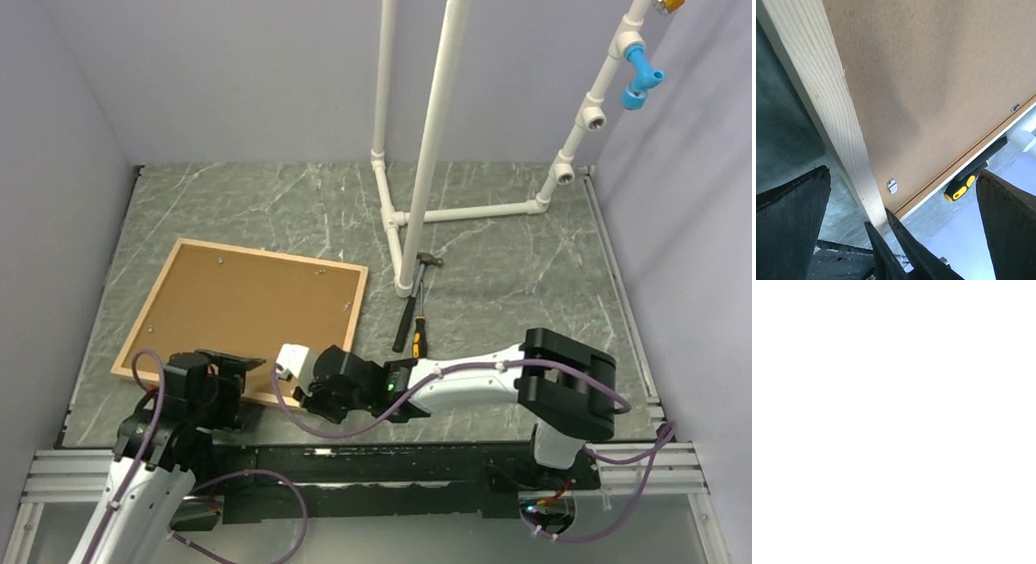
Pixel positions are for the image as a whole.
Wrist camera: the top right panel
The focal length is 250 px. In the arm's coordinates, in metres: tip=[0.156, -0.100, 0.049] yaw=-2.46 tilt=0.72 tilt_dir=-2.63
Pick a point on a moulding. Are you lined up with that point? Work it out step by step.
Moulding: at (824, 105)
Spot straight below the gripper: (868, 133)
Offset right in the picture ≈ -0.021 m
Offset up in the picture ≈ 0.050 m
Picture right, in the arm's axes = (cos(yaw), sin(yaw)) = (cos(-2.46), sin(-2.46)) = (-0.777, -0.630)
Picture up, in the arm's axes = (-sin(yaw), cos(yaw)) = (0.630, -0.777)
Move = offset right × picture right + offset up × picture up = -0.021 × (-0.777, -0.630) + 0.050 × (0.630, -0.777) = (0.048, -0.026) m
Goal = tip + move = (0.156, -0.100) + (0.048, -0.026) = (0.204, -0.126) m
Distance to move = √(0.048² + (-0.026)²) = 0.055 m
Lined up (within 0.02 m)? 0.055 ≥ 0.02, so no
